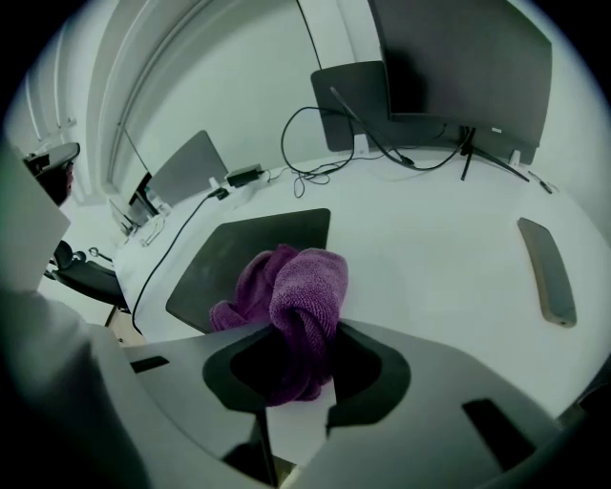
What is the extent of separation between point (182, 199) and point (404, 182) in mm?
1070

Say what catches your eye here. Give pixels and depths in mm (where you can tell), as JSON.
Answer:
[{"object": "purple cloth", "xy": [297, 287], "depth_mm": 85}, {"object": "dark screen", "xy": [458, 56]}]

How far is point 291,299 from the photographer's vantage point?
8.1cm

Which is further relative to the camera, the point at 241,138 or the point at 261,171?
the point at 241,138

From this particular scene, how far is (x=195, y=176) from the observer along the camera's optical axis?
0.562m

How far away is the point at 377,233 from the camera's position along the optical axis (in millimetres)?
168

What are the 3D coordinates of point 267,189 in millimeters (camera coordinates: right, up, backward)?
(-109, 148, -371)

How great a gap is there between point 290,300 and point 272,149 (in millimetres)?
819

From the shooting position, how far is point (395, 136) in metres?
0.315

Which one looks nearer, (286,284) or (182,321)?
(286,284)

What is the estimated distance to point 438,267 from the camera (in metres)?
0.116

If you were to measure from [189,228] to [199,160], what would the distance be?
1.196ft

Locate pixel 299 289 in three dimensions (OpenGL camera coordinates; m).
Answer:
(-0.005, -0.027, -0.083)

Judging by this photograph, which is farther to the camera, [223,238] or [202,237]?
[202,237]

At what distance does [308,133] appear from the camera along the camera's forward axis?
585mm

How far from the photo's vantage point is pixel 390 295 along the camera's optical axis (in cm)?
11.6

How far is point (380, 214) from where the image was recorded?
0.189 metres

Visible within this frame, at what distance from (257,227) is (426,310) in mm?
254
